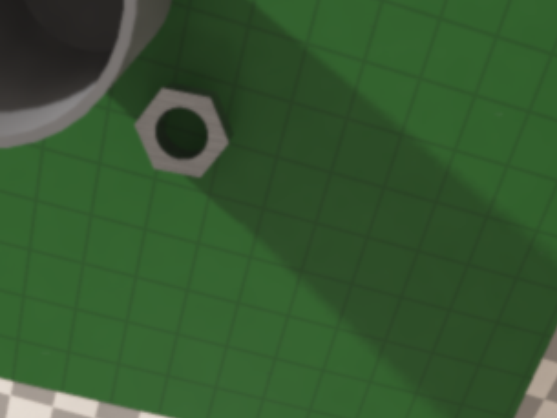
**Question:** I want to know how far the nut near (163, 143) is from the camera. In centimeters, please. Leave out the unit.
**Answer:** 27.9

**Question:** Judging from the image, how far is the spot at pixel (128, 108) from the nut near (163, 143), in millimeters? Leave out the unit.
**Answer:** 22

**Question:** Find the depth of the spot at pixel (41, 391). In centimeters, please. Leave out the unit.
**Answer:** 33.3

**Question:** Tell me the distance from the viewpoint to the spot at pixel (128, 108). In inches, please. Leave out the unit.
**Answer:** 11.3

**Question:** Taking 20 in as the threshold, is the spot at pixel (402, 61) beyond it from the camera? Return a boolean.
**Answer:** false

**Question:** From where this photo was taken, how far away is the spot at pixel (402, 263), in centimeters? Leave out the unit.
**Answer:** 29.9

